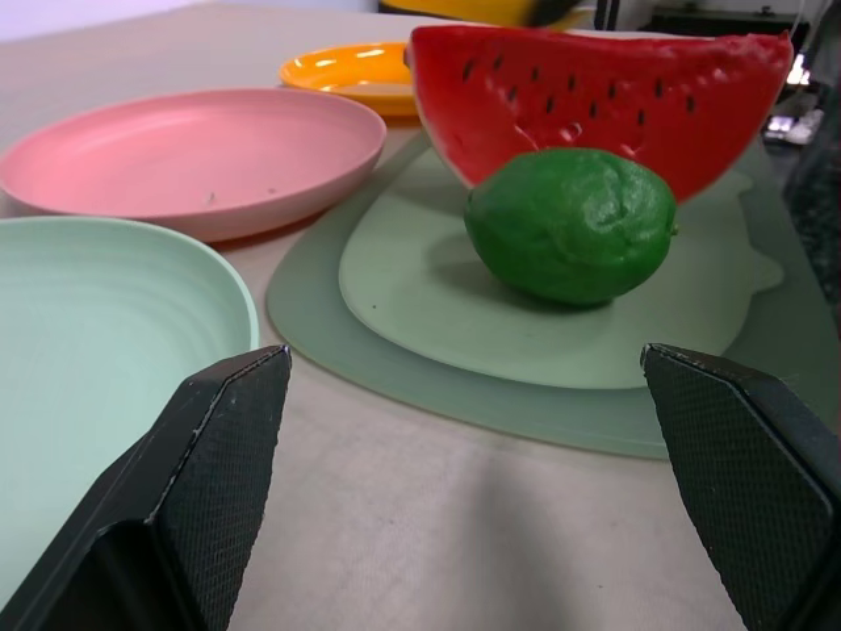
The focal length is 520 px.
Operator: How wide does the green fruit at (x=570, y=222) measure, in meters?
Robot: 0.068
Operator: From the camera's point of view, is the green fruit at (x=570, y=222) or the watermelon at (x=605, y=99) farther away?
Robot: watermelon
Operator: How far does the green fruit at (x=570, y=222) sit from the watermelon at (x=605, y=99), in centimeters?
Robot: 8.7
